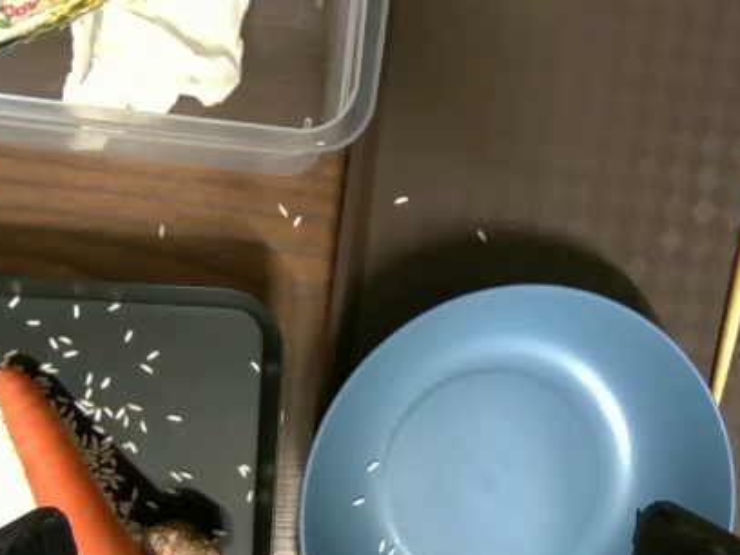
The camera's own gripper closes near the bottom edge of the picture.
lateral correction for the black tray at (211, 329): left
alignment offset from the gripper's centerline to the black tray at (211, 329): 69 mm left; 54 mm down
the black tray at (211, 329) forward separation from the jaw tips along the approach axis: 185 mm
